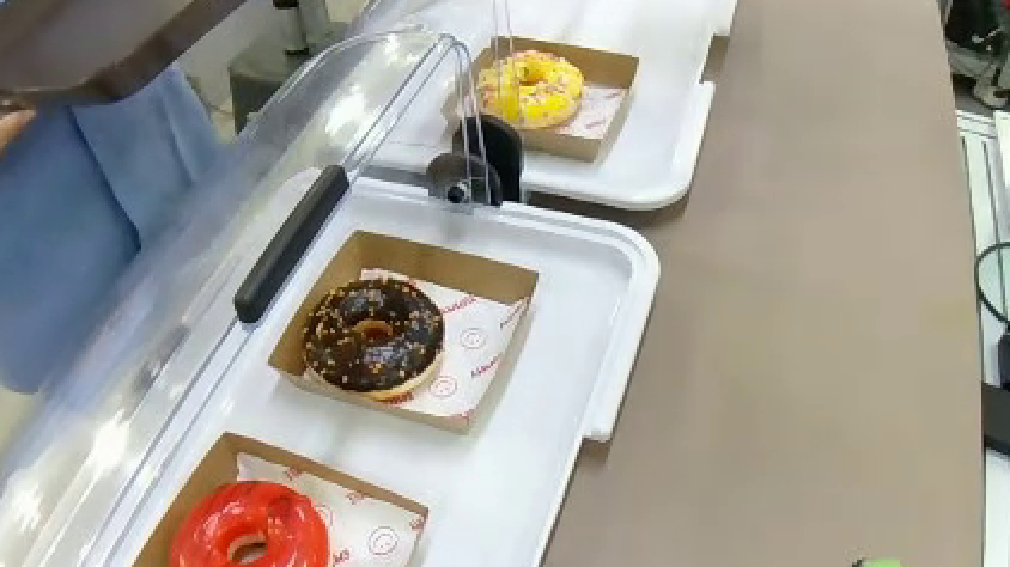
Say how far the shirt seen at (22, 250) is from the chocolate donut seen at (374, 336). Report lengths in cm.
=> 31.4
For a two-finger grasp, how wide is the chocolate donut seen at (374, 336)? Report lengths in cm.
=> 9.0
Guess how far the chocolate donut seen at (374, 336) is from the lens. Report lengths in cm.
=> 54.3
